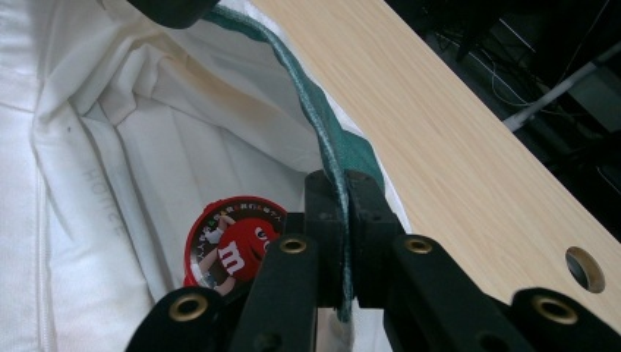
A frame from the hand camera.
The spot at (570, 163) is at a depth of 101.9 centimeters.
Between the cartoon lid at (230, 245) and the spot at (341, 57), the one lying at greater depth is the spot at (341, 57).
The actual distance between the spot at (549, 225) and the spot at (341, 57) is close to 31.2 centimeters.
The spot at (549, 225) sits deeper in the scene than the spot at (78, 222), by 16.1 centimeters.
The camera is separated from the spot at (579, 298) by 32.4 centimeters.
Straight-line distance, the cartoon lid at (230, 245) to the spot at (443, 113): 33.3 centimeters.
